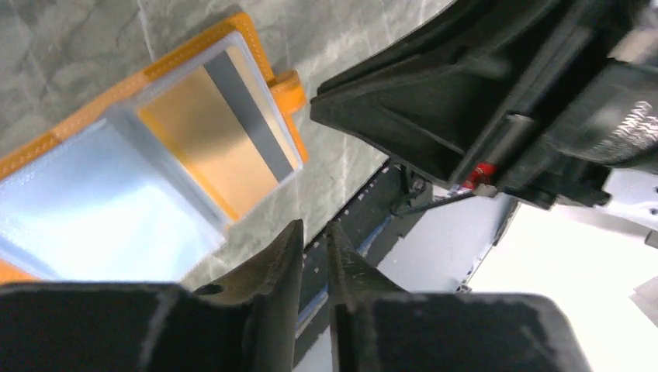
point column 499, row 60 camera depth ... 0.118 m
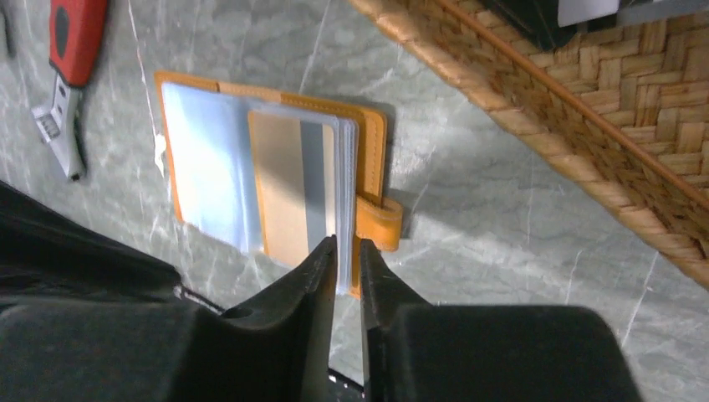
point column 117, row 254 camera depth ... 0.135 m
